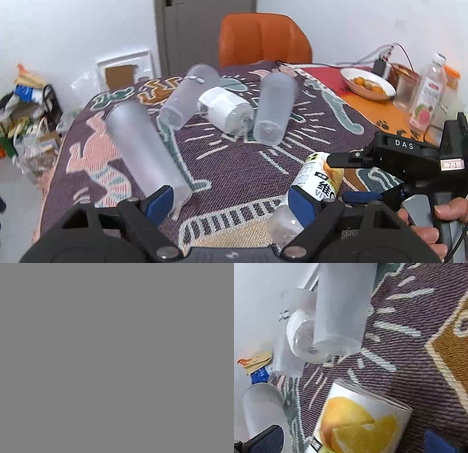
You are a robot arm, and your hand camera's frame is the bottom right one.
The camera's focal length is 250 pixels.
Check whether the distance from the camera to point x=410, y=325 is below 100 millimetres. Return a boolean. false
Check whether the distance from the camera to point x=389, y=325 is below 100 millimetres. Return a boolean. false
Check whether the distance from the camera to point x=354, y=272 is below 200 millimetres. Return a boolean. false
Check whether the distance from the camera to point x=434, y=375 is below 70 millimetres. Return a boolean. false
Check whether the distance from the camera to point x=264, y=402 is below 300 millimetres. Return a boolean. false
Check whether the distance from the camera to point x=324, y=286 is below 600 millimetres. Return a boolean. true
